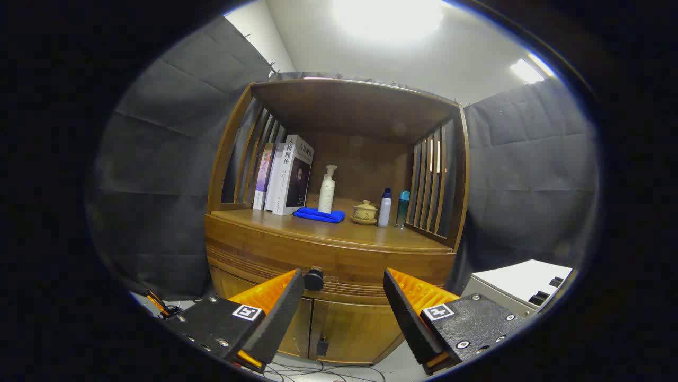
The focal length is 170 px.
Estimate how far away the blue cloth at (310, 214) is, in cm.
50.7
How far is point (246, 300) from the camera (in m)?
0.079
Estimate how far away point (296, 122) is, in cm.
56.8
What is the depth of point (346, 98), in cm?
38.6
